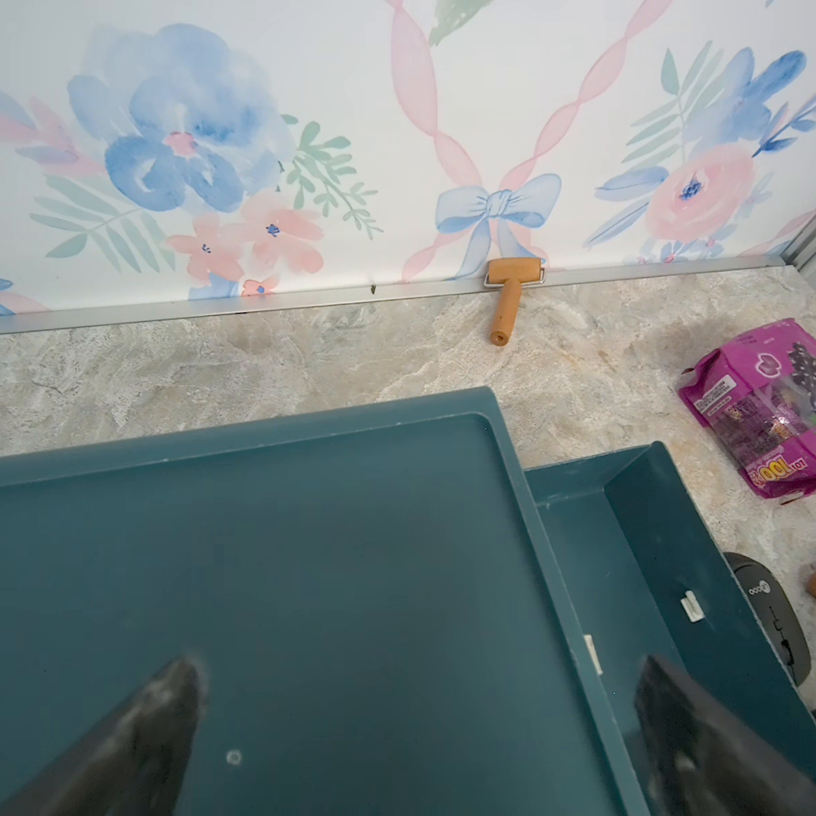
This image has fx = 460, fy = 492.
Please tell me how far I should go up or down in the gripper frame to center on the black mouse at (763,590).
down 19.1 cm

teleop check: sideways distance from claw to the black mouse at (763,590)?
right 27.1 cm

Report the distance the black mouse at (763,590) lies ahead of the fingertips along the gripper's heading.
20.1 cm

